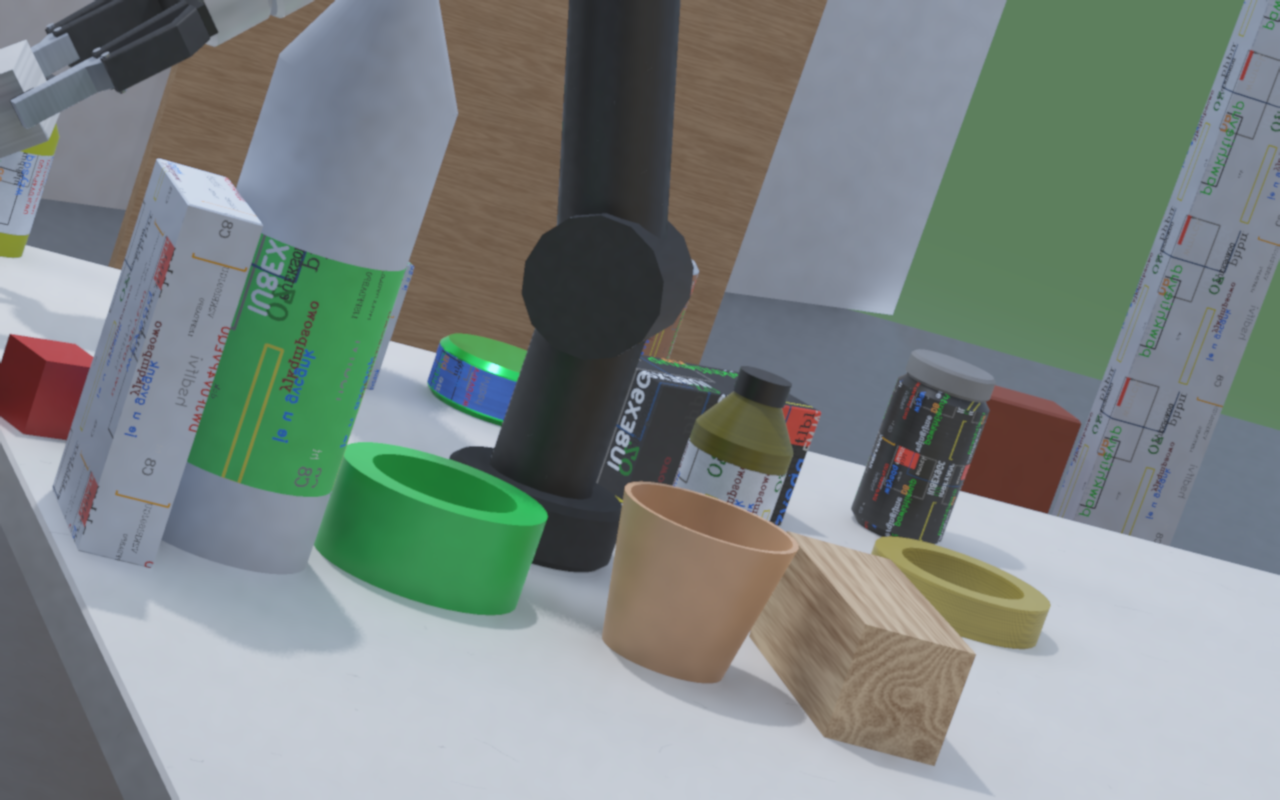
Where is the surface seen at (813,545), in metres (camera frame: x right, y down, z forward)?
(0.090, 0.076, 1.910)

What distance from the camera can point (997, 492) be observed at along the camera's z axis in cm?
509.4

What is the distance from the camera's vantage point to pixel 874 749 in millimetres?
1801

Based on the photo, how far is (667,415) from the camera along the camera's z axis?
2.127 metres

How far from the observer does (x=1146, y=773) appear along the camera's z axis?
193.8 centimetres

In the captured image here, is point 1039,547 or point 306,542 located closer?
point 306,542

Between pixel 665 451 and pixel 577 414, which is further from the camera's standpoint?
pixel 665 451

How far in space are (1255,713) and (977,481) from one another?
292.1cm

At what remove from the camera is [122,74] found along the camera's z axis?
196.5cm

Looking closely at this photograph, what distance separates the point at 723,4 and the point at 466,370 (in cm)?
279.8

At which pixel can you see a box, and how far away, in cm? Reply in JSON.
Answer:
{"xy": [155, 362], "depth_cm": 165.5}

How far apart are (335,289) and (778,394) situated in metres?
0.367

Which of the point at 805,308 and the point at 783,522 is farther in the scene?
the point at 805,308

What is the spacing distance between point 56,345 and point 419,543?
23.0 cm

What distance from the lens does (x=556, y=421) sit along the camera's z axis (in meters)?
1.928

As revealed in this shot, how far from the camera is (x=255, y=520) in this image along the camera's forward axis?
1728mm

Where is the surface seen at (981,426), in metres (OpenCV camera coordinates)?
(0.212, 0.016, 2.279)

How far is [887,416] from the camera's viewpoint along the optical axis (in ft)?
7.494
